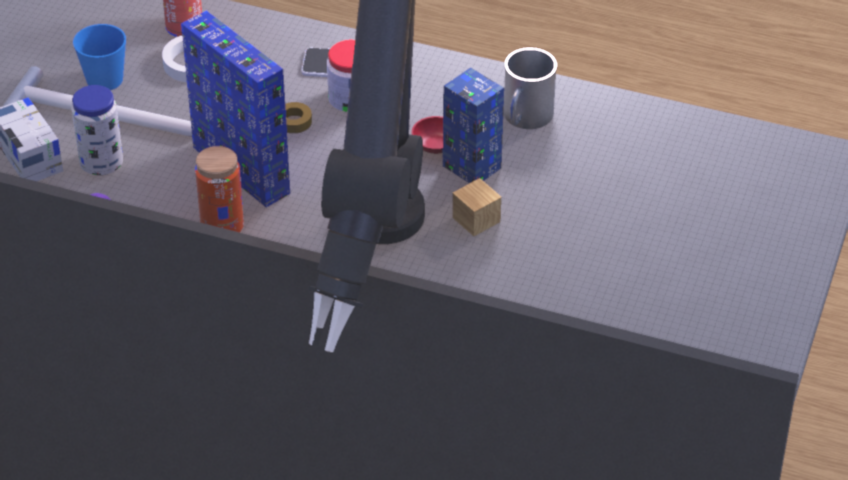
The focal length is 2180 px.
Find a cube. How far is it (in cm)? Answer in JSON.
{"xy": [476, 207], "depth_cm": 344.8}
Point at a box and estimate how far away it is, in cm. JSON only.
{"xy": [472, 126], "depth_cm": 347.8}
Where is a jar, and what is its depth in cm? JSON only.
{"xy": [97, 130], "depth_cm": 350.8}
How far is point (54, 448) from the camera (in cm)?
377.3
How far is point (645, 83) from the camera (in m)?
4.77
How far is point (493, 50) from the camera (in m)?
4.85
